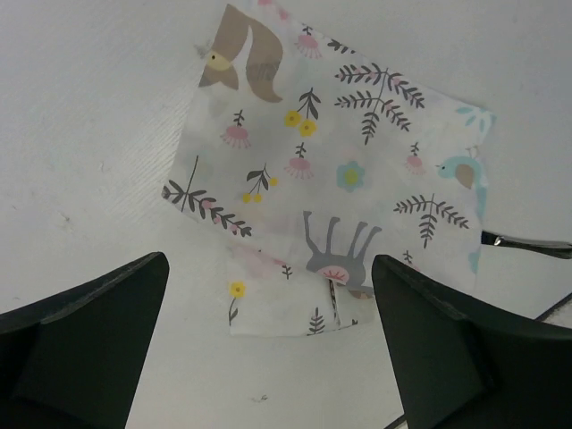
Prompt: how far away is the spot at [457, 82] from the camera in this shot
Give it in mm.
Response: 320

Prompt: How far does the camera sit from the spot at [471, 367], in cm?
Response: 7.2

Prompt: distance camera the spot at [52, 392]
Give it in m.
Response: 0.076

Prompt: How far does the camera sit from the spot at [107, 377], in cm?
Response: 10.0

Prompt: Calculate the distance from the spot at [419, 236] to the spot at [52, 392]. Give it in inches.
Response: 13.5

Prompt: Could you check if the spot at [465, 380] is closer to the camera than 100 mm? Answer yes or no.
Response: yes

